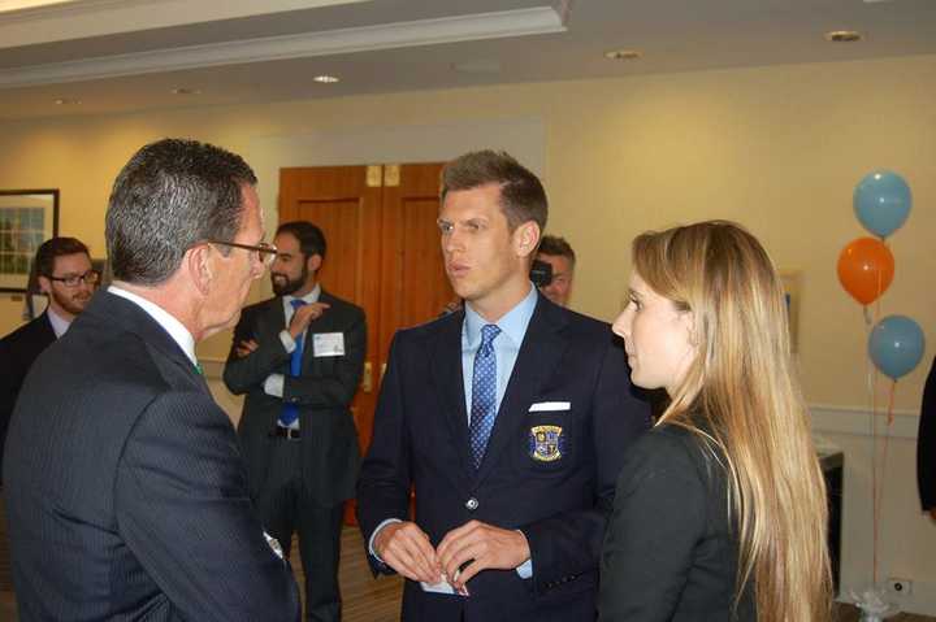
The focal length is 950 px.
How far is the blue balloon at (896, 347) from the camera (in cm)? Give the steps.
Opposite edges: (896, 314), (896, 380)
Actual span ≈ 32.0 cm
Apparent span = 380 − 314 = 66 px
Distance = focal length × actual span / apparent span = 950 × 32.0 / 66 = 460.6 cm
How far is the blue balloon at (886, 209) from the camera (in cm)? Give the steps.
Opposite edges: (882, 170), (882, 239)
Actual span ≈ 33.3 cm
Apparent span = 239 − 170 = 69 px
Distance = focal length × actual span / apparent span = 950 × 33.3 / 69 = 458.5 cm
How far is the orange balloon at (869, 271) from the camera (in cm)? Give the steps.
Opposite edges: (865, 235), (865, 306)
Actual span ≈ 35.0 cm
Apparent span = 306 − 235 = 71 px
Distance = focal length × actual span / apparent span = 950 × 35.0 / 71 = 468.3 cm
